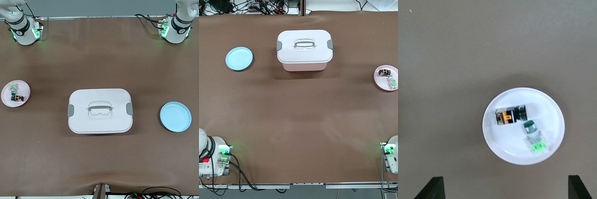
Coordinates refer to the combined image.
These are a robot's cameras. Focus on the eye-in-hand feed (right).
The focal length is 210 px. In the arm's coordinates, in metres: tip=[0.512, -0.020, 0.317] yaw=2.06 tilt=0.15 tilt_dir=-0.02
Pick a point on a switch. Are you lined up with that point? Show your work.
Switch: pixel (511, 116)
Where the gripper would land: (523, 96)
Offset right in the image ~ -0.025 m
Offset up in the image ~ -0.039 m
Image right, in the arm's axes = (cos(yaw), sin(yaw)) = (cos(2.06), sin(2.06)) = (-0.470, 0.883)
Image up, in the arm's axes = (-sin(yaw), cos(yaw)) = (-0.883, -0.470)
Move = offset right * image right + offset up * image up = -0.025 * (-0.470, 0.883) + (-0.039) * (-0.883, -0.470) = (0.046, -0.004) m
New position = tip + move = (0.512, -0.020) + (0.046, -0.004) = (0.558, -0.024) m
Distance to move = sqrt(0.046**2 + (-0.004)**2) = 0.046 m
Lined up (within 0.02 m)? 0.046 >= 0.02, so no
